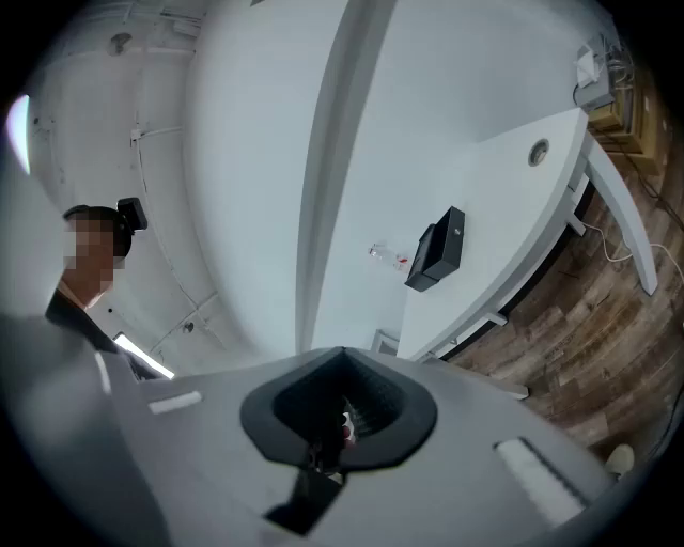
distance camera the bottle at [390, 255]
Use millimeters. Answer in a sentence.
The z-distance from the camera to the bottle at [390, 255] is 898 millimeters.
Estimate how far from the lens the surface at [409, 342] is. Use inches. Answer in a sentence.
The surface at [409, 342] sits 20.2 inches from the camera.
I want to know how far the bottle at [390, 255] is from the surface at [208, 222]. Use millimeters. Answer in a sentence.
distance from the bottle at [390, 255] to the surface at [208, 222] is roughly 1800 millimeters
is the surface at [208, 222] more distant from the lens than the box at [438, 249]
yes
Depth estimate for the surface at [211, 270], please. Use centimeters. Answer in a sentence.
Measured from the camera, the surface at [211, 270] is 201.8 centimeters away.
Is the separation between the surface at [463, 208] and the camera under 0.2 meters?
no
